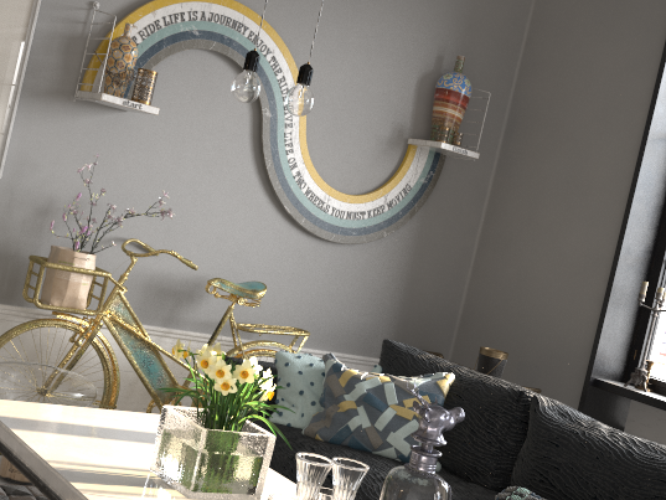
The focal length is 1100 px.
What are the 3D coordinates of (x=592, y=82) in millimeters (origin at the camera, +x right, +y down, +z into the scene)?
(1270, -822, 5397)

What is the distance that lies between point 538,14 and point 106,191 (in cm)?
261

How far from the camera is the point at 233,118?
16.1 feet

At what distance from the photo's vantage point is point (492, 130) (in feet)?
19.0

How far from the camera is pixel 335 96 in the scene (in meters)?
5.20

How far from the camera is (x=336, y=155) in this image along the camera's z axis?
5.26 m

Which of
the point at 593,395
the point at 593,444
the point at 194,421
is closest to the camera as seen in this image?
the point at 194,421

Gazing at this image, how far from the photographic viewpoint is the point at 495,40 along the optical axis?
571 centimetres

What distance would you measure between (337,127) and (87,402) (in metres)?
1.88

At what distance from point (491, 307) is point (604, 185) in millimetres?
890

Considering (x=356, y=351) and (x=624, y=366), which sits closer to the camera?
(x=624, y=366)

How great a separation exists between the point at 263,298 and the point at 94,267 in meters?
1.00

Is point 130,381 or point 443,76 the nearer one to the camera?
point 130,381

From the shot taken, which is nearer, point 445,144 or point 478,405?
point 478,405

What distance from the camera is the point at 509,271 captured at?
18.5 ft

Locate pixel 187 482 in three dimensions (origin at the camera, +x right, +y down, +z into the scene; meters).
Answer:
(-0.35, 0.55, 2.61)

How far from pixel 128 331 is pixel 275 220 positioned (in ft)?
3.09

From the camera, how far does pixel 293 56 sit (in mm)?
5036

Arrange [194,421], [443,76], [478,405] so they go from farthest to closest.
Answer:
[443,76], [478,405], [194,421]

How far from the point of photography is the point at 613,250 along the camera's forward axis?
5.12 metres

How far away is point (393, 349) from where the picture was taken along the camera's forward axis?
4591 mm

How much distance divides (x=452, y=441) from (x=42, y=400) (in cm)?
151

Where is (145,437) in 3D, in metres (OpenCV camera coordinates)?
(-0.53, 0.53, 3.13)
